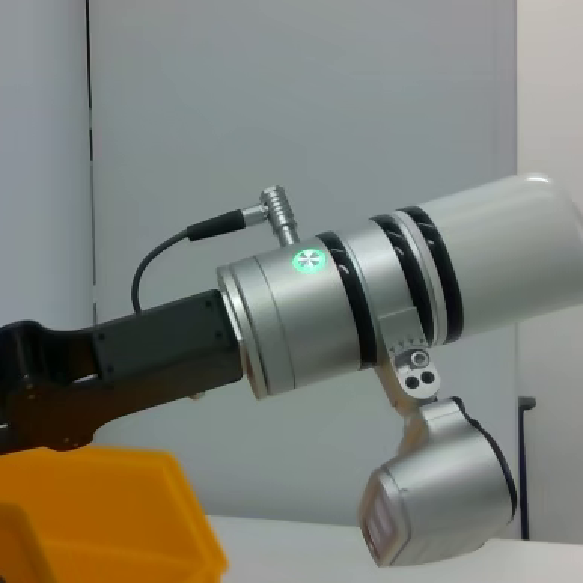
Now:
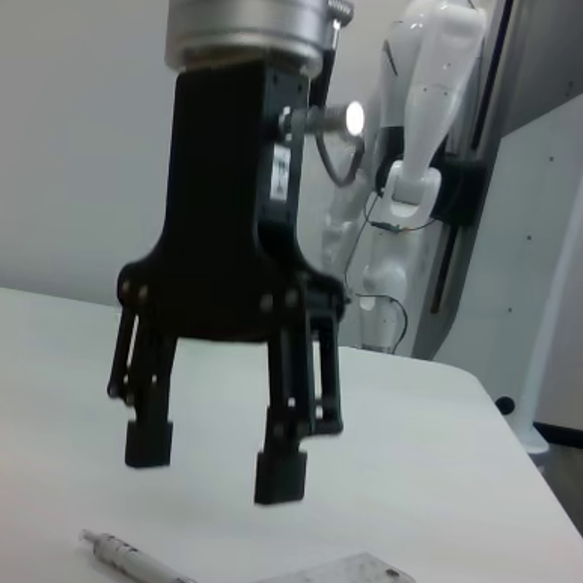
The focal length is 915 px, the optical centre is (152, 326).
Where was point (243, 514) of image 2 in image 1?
out of view
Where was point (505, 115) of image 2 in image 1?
out of view
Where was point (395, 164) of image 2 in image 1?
out of view
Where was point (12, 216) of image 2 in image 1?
[287, 449]
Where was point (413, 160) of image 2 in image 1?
out of view
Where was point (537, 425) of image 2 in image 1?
out of view
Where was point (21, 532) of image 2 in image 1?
out of view
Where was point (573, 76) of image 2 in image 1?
out of view
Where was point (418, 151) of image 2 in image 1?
out of view
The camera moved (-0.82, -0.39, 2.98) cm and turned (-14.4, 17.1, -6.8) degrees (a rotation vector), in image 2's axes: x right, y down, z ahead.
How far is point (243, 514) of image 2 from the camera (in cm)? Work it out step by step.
In image 1: out of view, so can't triangulate
Depth ≈ 47.1 cm
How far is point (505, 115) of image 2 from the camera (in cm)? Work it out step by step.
In image 1: out of view, so can't triangulate
Depth ≈ 188.6 cm
